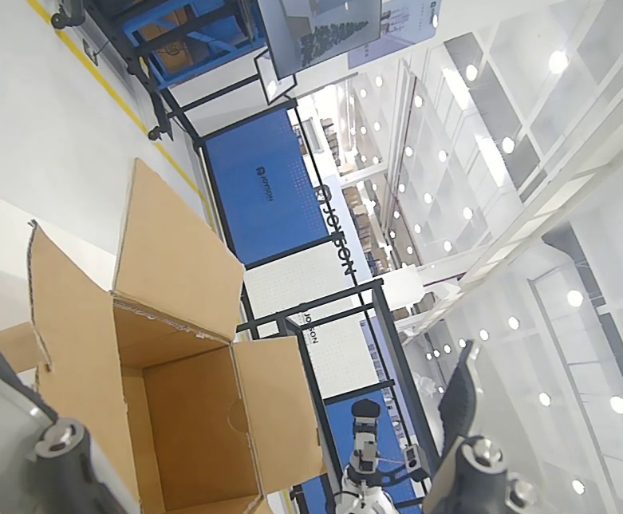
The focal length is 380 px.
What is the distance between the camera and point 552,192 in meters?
4.491

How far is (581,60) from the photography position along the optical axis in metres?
4.487

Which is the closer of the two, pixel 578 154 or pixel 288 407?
pixel 288 407

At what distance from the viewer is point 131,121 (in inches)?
103.73

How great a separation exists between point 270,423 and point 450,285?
5.619 m

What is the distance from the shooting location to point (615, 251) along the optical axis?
461.4cm

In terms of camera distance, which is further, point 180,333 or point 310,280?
point 310,280

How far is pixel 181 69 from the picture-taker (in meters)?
3.263

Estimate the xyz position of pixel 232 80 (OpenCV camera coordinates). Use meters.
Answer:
(-0.703, -1.548, 3.607)

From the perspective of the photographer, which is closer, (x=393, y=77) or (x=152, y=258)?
(x=152, y=258)

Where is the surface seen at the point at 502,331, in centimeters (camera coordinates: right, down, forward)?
(277.6, 107.4, 561.6)

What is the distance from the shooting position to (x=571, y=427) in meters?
4.896

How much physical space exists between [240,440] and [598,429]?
6.006 m

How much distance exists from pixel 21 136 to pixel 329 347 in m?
2.693

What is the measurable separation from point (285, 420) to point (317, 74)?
3.975 m

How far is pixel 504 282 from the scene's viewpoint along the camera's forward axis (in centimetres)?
567.4

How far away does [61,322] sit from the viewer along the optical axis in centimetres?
18.0

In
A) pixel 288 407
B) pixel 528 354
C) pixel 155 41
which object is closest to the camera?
pixel 288 407

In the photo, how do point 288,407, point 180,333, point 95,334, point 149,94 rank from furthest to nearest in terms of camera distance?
1. point 149,94
2. point 288,407
3. point 180,333
4. point 95,334

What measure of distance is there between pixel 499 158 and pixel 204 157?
11.771 ft

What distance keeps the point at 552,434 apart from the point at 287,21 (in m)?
5.647

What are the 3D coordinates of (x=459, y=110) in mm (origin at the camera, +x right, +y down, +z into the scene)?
(1859, -1829, 5335)

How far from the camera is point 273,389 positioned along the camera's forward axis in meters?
0.524
